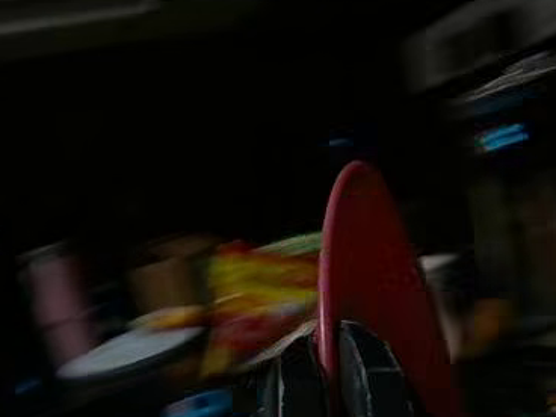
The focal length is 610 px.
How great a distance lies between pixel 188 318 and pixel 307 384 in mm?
811

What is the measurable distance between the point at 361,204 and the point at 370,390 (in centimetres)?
10.4

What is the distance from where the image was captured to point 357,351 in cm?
9.2

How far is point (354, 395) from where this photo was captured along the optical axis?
0.09 metres

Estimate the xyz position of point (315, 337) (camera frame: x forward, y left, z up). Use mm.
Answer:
(109, -7, -23)

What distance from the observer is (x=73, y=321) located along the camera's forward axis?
3.122ft

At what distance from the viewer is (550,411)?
15.66 inches

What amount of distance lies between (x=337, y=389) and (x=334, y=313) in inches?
0.98

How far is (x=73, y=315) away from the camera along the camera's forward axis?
95.3 cm

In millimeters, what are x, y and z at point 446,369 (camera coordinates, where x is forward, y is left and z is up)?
(218, -61, -59)

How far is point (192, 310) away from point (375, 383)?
0.81m

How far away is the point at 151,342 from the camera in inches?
34.85

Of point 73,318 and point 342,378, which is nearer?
point 342,378

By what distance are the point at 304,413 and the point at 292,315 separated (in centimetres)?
58.3

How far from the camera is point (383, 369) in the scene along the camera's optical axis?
0.287 feet

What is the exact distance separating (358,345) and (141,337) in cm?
87.0

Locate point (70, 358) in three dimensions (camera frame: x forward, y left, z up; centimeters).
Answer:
(94.6, 32.7, -23.7)

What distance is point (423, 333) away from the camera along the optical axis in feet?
0.68

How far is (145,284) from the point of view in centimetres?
95.4
